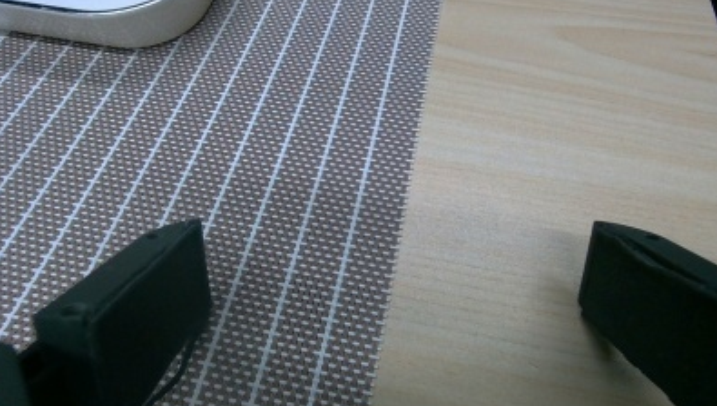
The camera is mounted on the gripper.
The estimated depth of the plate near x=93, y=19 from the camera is 12 centimeters.
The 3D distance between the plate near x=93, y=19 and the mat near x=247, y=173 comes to 7 centimeters.
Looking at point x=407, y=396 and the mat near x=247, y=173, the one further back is the mat near x=247, y=173.
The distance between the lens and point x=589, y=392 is 9 centimeters.
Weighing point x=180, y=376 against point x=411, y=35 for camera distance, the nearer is point x=180, y=376.
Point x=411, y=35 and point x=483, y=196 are 7 centimeters apart.
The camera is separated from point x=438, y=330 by 9 centimeters.
